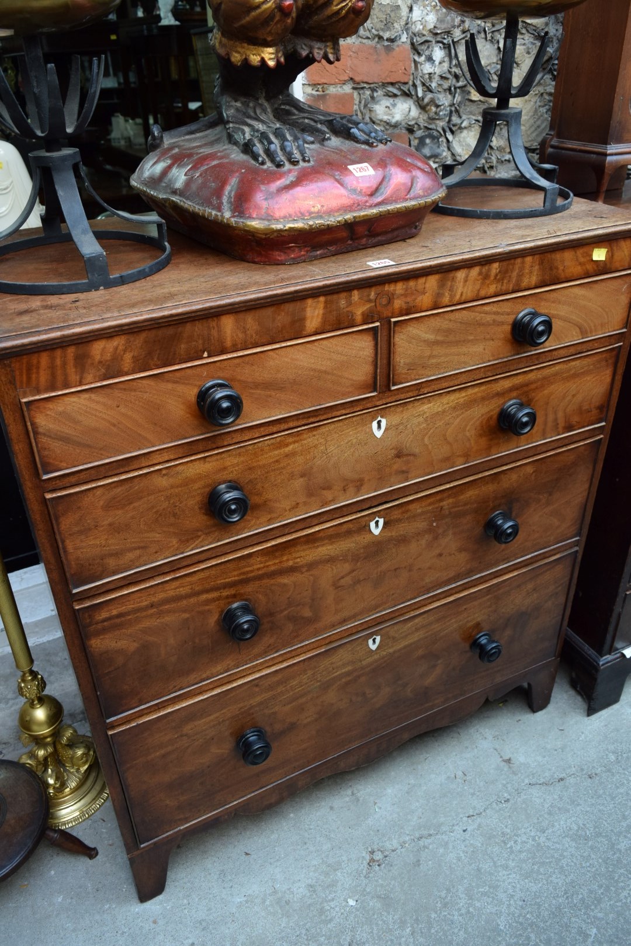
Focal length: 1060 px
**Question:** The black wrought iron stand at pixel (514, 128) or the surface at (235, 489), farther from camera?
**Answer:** Probably the black wrought iron stand at pixel (514, 128).

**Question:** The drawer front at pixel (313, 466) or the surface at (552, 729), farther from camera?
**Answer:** Probably the surface at (552, 729).

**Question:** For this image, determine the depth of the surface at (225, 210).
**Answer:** Around 153.7 centimetres.

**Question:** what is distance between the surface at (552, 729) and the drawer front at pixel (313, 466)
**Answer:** About 94.9 centimetres, straight-line.

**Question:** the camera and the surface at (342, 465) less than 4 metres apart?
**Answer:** Yes

